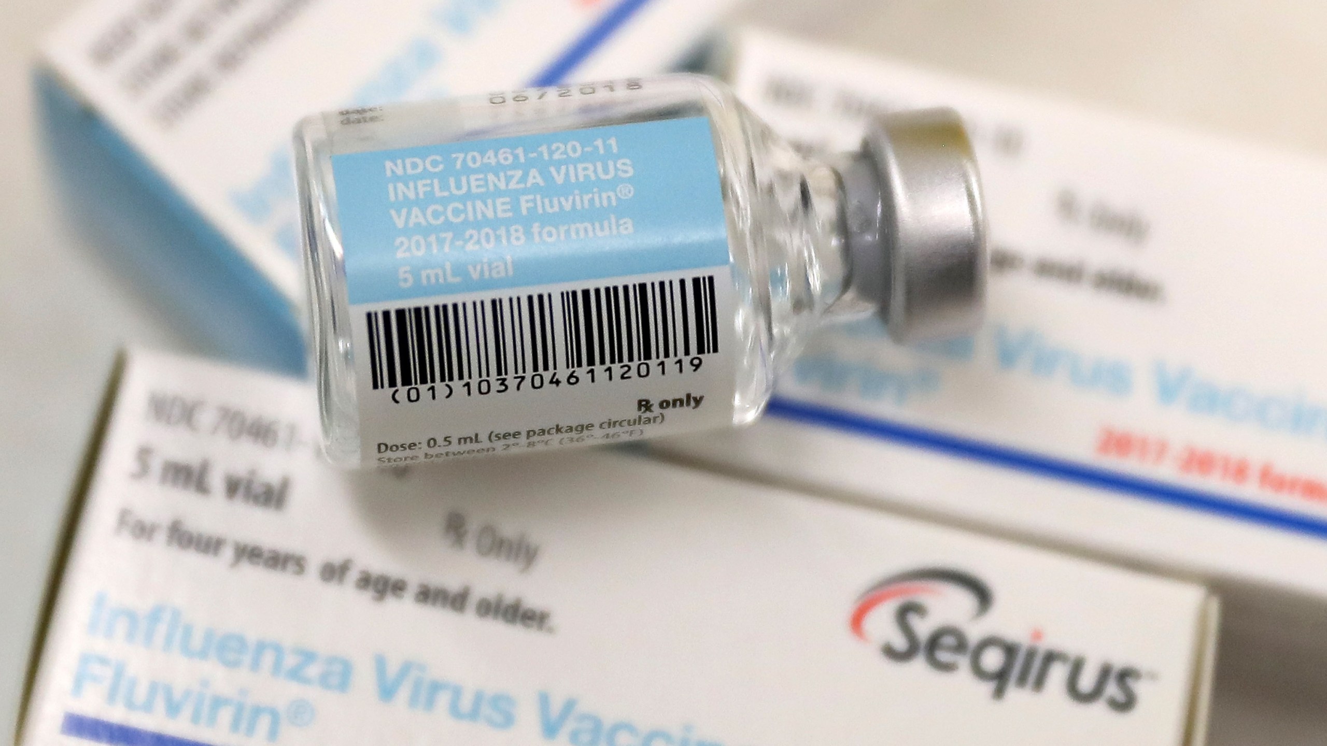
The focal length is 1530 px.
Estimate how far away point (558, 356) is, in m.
0.088
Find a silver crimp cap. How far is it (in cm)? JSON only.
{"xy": [917, 223], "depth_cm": 9.2}
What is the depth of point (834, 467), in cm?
10.1
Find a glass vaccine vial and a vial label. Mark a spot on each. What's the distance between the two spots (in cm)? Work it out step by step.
Glass vaccine vial: pixel (608, 260), depth ≈ 8.7 cm
Vial label: pixel (539, 288), depth ≈ 8.7 cm
Difference in the image plane ≈ 0.4 cm
Depth difference = 8.7 - 8.7 = 0.0 cm
Distance = sqrt(difference in the image plane^2 + depth difference^2) = sqrt(0.4^2 + 0.0^2) = 0.4 cm
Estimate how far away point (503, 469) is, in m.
0.100
